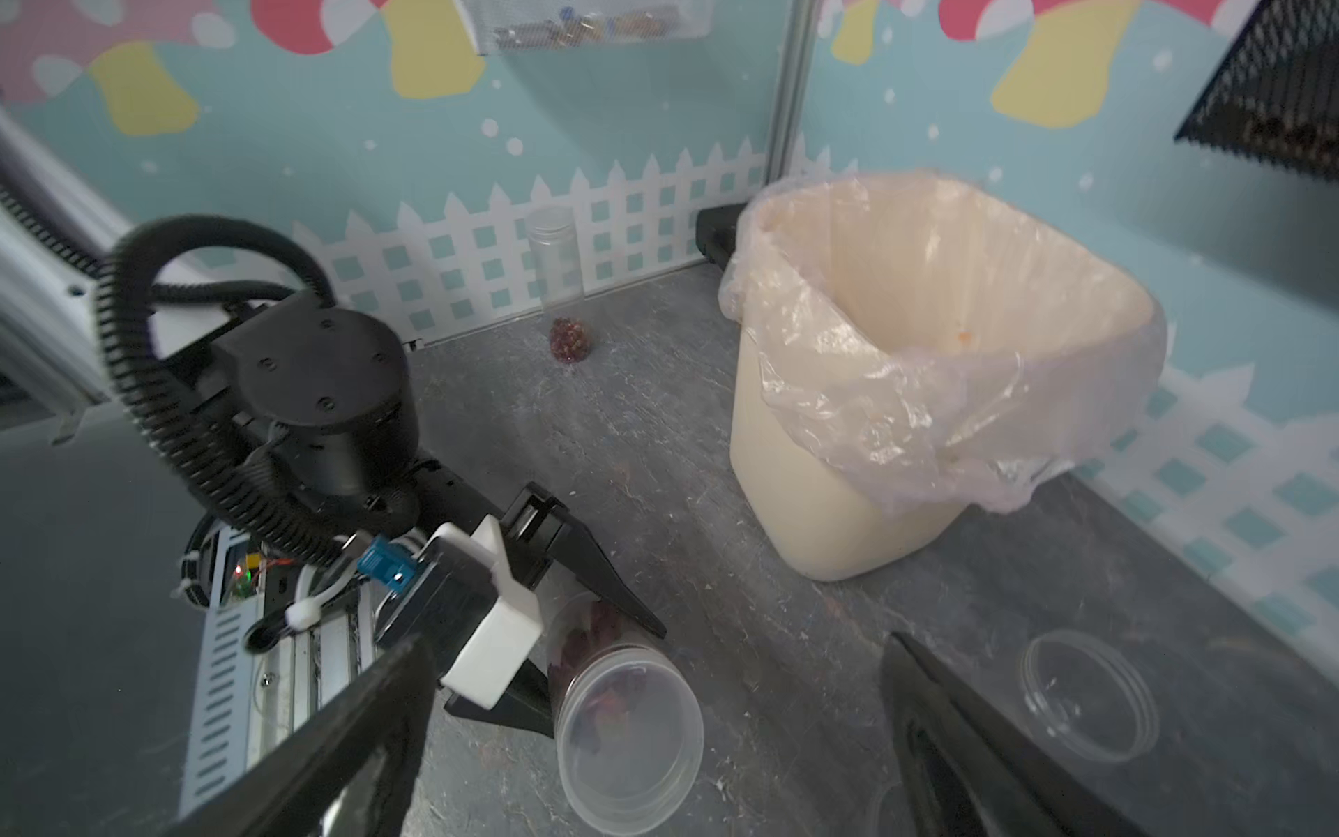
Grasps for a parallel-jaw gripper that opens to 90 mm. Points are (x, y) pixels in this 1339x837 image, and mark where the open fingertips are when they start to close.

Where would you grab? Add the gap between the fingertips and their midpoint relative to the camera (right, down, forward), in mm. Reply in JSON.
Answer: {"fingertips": [[1006, 634], [1121, 792]], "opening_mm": 86, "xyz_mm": [258, 180, 301]}

